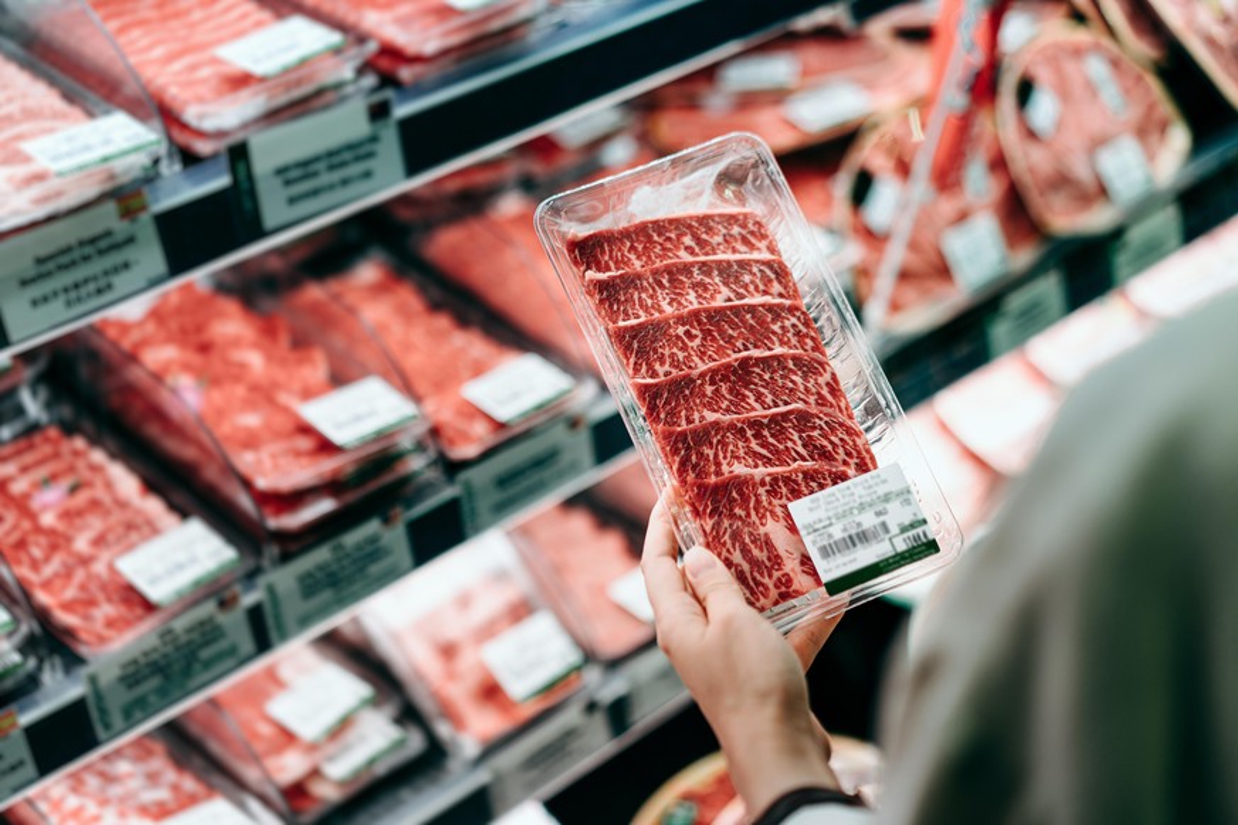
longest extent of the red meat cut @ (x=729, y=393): 187 millimetres
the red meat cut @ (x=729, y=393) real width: 88 millimetres
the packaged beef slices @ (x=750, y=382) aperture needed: 117 millimetres
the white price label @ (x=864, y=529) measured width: 55 millimetres
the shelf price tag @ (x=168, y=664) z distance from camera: 1064 millimetres
